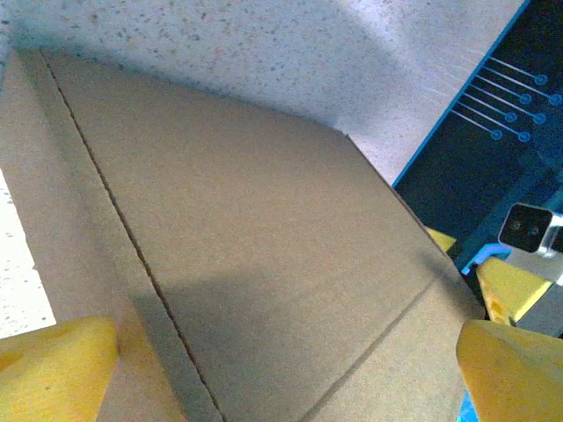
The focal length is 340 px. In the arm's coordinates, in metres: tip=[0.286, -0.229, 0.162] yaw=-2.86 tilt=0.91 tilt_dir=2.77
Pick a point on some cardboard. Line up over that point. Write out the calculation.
Cardboard: at (313, 302)
Where the gripper would land: (195, 243)
Error right in the picture ≈ 0.022 m
Error up in the picture ≈ -0.032 m
Picture right, in the arm's axes = (cos(yaw), sin(yaw)) = (cos(-2.86), sin(-2.86)) = (-0.961, -0.278)
Picture up, in the arm's axes = (-sin(yaw), cos(yaw)) = (0.278, -0.961)
Move = error right * picture right + error up * picture up = 0.022 * (-0.961, -0.278) + (-0.032) * (0.278, -0.961) = (-0.030, 0.025) m
New position = tip + move = (0.286, -0.229) + (-0.030, 0.025) = (0.256, -0.204) m
Length of the move = sqrt((-0.030)^2 + 0.025^2) = 0.039 m
Lined up before the move (within 0.02 m)? 0.039 >= 0.02, so no
